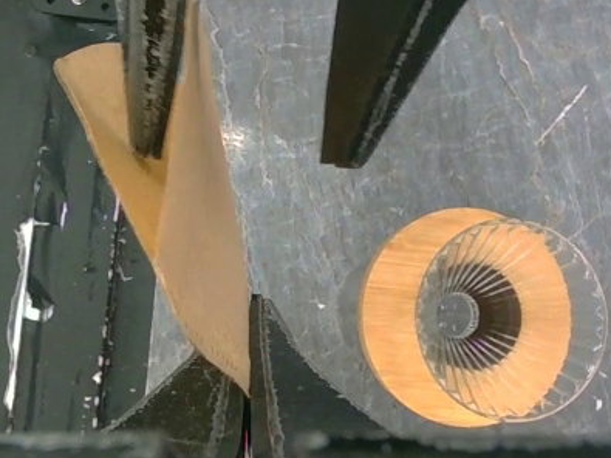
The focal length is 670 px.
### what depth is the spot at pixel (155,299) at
48.8 cm

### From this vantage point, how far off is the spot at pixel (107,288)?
47.8 cm

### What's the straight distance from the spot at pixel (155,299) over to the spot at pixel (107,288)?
3.6 cm

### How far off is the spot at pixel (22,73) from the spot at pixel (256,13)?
18.3 cm

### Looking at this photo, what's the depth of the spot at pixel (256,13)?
52.0 cm

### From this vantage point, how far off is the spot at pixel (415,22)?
10.9 cm

